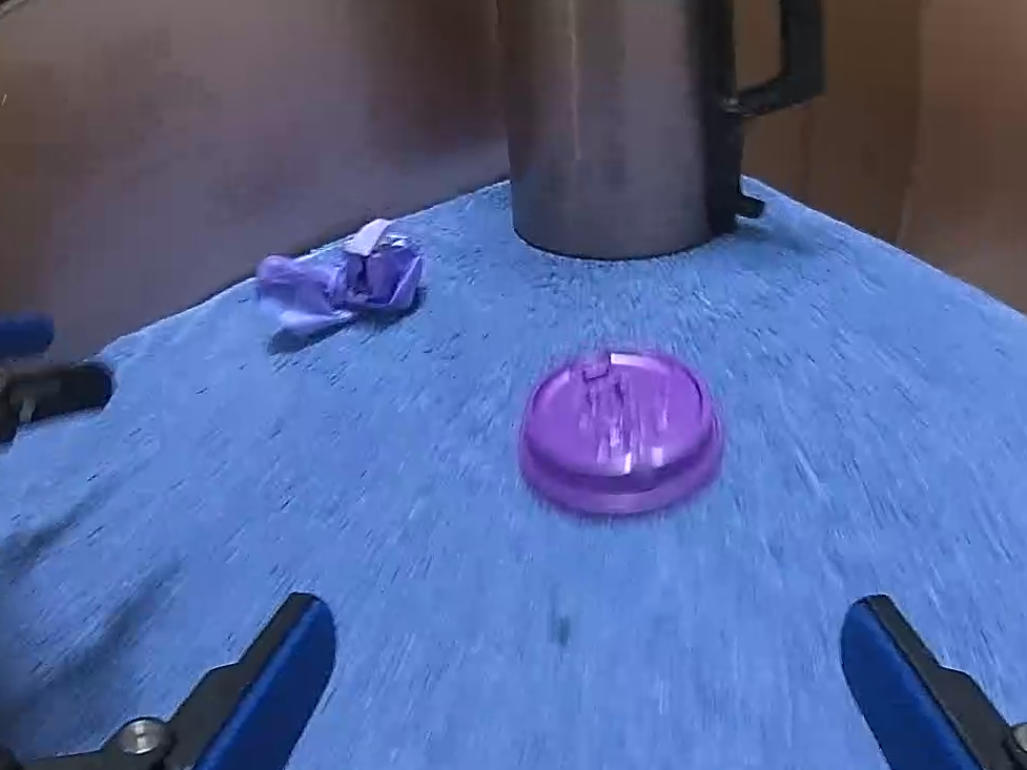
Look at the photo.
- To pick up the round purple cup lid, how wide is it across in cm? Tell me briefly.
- Maybe 7.5 cm.
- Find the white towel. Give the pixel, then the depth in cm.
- I don't see the white towel anywhere in the frame.
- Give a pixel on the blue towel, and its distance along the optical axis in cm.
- [942, 421], 25.1 cm
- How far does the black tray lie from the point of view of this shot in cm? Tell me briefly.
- I don't see any black tray in this image.
